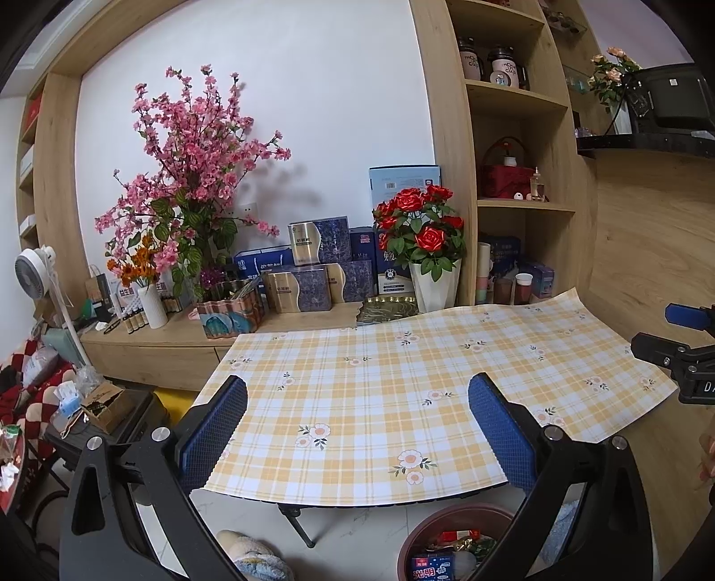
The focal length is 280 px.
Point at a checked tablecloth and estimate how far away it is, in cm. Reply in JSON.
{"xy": [402, 371], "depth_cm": 61.1}
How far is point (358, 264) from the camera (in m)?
1.011
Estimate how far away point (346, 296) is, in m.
1.071
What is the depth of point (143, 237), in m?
0.924
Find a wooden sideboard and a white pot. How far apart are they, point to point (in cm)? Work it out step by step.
Wooden sideboard: at (179, 340), depth ≈ 92.1 cm
White pot: at (436, 289), depth ≈ 84.2 cm
Difference across the image ≈ 97.3 cm
Depth difference = 92.1 - 84.2 = 7.9 cm
Distance = sqrt(difference across the image^2 + depth difference^2) = sqrt(97.3^2 + 7.9^2) = 97.6 cm
